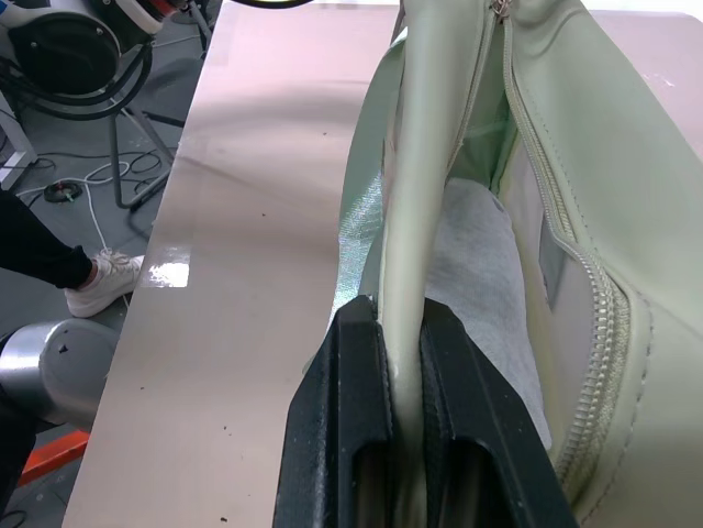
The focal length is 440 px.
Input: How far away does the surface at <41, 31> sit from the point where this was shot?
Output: Close to 264 millimeters.
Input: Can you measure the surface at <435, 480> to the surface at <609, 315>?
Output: Roughly 45 millimeters in a straight line.
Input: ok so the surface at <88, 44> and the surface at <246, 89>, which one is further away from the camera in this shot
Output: Looks like the surface at <246, 89>.
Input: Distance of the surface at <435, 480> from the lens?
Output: Its depth is about 62 millimeters.
